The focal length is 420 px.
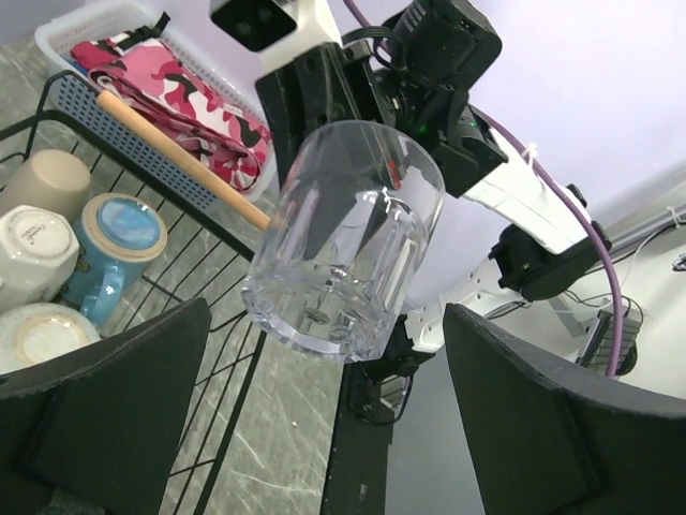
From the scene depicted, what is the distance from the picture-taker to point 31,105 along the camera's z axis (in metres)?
0.578

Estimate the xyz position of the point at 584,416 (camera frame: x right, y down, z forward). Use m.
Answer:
(0.037, 0.024, 0.063)

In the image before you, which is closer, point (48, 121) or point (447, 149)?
point (447, 149)

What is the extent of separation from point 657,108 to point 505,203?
54.5 cm

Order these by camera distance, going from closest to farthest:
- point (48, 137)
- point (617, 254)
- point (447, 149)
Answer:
1. point (447, 149)
2. point (48, 137)
3. point (617, 254)

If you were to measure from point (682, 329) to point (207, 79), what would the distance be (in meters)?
1.317

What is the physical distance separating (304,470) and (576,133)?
73.9 cm

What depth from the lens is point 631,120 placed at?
0.743 m

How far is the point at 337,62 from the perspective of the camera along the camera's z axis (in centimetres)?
24.3

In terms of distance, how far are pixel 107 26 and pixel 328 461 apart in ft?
2.460

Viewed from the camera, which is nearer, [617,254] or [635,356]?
[617,254]

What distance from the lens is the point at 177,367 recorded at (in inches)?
4.78

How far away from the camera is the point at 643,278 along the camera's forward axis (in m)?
1.018

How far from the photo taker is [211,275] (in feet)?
2.130

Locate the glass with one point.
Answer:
(348,241)

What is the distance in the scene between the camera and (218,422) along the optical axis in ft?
1.761

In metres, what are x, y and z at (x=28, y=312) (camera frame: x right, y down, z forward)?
(-0.268, 0.045, 0.355)

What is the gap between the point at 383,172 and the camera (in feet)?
0.596
